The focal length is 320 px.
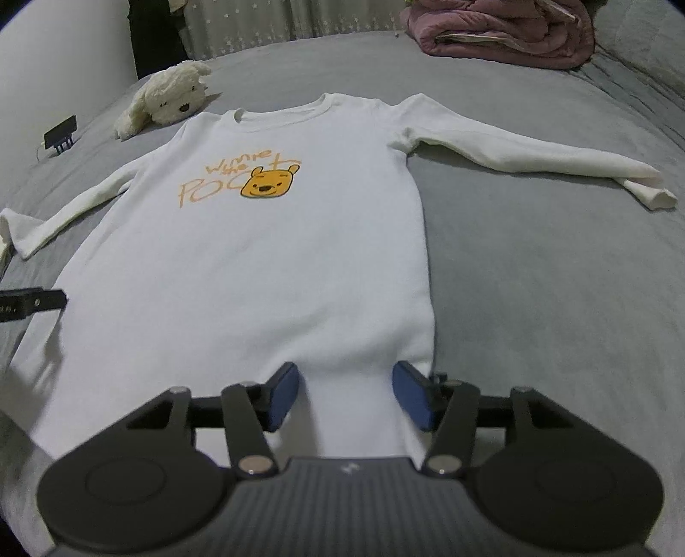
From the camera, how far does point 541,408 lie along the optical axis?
0.246 feet

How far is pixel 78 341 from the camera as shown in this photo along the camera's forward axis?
184 mm

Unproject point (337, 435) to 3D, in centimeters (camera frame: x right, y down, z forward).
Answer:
(-0.5, 6.4, 13.6)

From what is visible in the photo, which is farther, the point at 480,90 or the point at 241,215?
the point at 480,90

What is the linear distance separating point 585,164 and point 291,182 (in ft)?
0.984

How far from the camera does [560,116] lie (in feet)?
1.131

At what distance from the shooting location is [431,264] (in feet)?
0.643

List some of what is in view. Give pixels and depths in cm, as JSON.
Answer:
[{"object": "sweatshirt", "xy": [266, 240], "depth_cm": 22.2}, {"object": "grey bed", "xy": [557, 279], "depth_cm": 17.8}]

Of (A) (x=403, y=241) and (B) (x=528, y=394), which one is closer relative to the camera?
(B) (x=528, y=394)

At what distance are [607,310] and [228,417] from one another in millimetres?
218

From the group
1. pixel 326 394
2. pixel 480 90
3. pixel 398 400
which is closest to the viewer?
pixel 398 400

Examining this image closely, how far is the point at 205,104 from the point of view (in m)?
0.525

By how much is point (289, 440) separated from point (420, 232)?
148 mm

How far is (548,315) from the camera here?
0.163m

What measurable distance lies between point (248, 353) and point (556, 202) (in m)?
0.266

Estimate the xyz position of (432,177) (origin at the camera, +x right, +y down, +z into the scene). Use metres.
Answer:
(0.072, -0.102, 0.255)

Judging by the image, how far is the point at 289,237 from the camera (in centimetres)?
22.1

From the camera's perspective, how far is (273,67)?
2.177 ft
